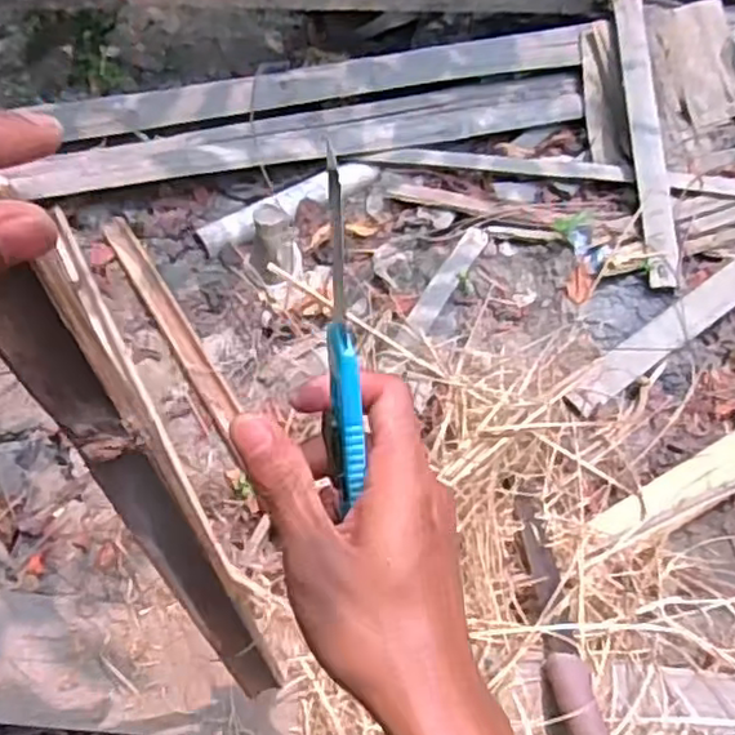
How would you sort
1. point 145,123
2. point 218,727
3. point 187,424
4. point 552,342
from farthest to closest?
point 145,123, point 187,424, point 552,342, point 218,727

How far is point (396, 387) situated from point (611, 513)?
1.911 ft

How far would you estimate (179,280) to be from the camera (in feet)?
3.456

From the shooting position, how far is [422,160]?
3.730 feet

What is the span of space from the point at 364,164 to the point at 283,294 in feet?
0.775

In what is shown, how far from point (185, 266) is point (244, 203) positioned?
134 mm

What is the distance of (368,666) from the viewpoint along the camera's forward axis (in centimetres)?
26.0

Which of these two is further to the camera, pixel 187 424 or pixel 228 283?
pixel 228 283

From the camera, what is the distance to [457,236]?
1087 millimetres

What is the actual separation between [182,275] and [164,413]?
0.731 ft

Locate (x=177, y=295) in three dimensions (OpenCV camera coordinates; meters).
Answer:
(-0.252, -0.092, 1.044)

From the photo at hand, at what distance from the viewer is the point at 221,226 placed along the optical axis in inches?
42.51

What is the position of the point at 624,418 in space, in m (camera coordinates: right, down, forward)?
(0.296, 0.061, 0.924)

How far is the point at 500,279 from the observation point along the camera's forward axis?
3.420 feet

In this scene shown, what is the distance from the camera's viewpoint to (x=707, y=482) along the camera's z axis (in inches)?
32.13

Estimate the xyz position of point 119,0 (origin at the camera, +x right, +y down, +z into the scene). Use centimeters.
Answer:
(-33.7, -49.3, 110.4)

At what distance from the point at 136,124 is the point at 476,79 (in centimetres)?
49.6

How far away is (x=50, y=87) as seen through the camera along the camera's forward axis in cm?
122.2

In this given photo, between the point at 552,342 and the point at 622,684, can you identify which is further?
the point at 552,342

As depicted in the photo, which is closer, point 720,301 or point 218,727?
point 218,727

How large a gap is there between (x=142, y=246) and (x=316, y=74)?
0.374 metres

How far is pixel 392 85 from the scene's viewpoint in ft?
3.847

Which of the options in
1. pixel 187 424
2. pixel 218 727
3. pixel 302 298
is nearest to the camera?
pixel 218 727
